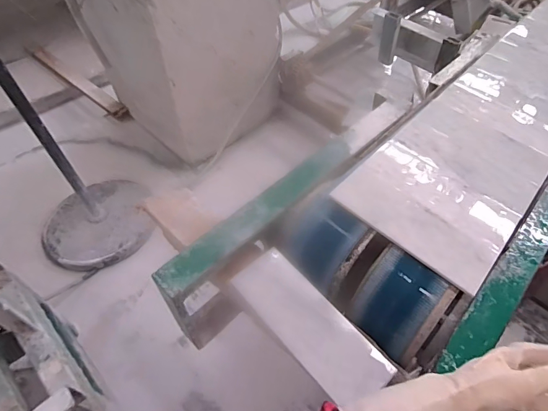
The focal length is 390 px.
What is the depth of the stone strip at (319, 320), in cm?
65.0
